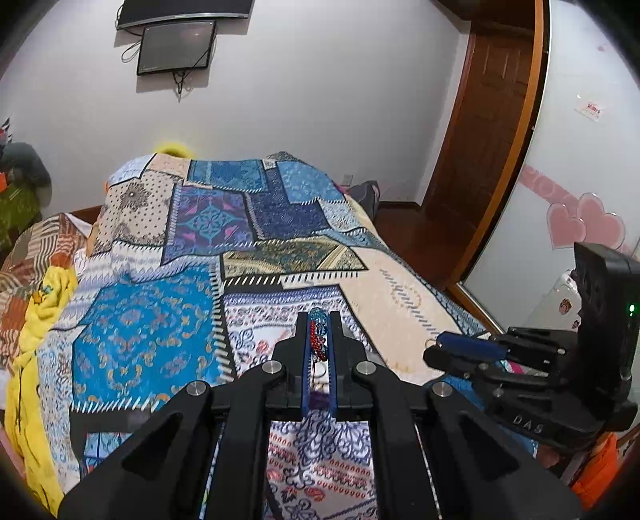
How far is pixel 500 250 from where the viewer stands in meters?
0.992

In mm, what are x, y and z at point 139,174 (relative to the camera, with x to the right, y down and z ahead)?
(-477, -218, 488)

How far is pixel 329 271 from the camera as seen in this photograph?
0.393 m

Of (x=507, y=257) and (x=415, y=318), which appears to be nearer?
(x=415, y=318)

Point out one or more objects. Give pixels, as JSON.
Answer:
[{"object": "red beaded string", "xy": [316, 341]}]

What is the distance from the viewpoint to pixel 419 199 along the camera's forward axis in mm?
2200

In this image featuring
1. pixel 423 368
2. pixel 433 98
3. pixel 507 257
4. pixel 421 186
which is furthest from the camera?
pixel 421 186

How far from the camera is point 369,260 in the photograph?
45.4 cm

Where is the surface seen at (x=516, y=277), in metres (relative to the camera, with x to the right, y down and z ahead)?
(0.943, 0.098, 0.910)

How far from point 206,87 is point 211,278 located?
48.55 inches

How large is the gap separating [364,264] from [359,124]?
4.744 feet

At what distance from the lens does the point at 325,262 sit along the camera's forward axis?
0.409m

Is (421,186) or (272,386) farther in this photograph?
(421,186)

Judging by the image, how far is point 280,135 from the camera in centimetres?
136.6

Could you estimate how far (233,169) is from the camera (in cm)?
75.7

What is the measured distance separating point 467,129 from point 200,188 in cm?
197.6

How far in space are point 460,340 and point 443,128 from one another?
2.215 meters

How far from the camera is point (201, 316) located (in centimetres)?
28.1
